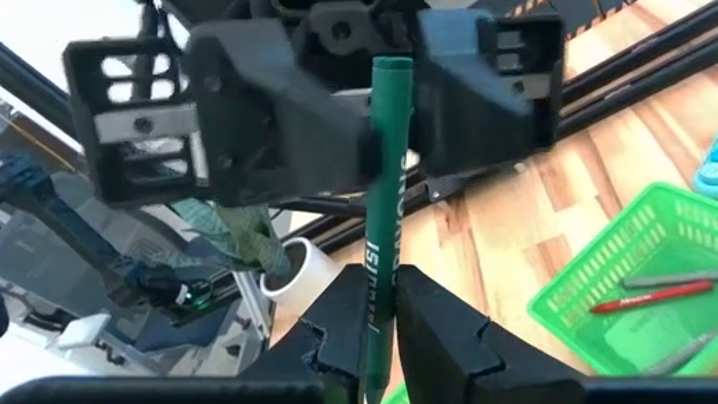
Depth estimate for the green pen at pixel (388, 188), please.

9.3 centimeters from the camera.

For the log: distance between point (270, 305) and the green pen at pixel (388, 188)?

The distance is about 65.4 centimeters.

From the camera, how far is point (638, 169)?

Its depth is about 46.0 centimeters.

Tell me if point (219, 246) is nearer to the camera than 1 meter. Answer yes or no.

yes

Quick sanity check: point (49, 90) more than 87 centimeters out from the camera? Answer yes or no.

no

